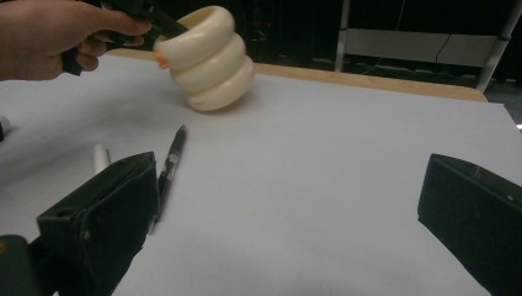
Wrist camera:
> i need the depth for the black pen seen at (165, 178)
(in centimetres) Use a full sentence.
The distance from the camera to the black pen seen at (165, 178) is 24.6 cm.
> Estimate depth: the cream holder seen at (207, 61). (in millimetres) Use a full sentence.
The distance from the camera to the cream holder seen at (207, 61) is 306 mm.
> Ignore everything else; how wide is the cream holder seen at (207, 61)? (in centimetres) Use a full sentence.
Width-wise, the cream holder seen at (207, 61) comes in at 9.6 cm.
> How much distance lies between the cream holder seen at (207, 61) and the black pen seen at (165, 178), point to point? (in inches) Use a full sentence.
As the crow flies, the cream holder seen at (207, 61) to the black pen seen at (165, 178) is 5.6 in.
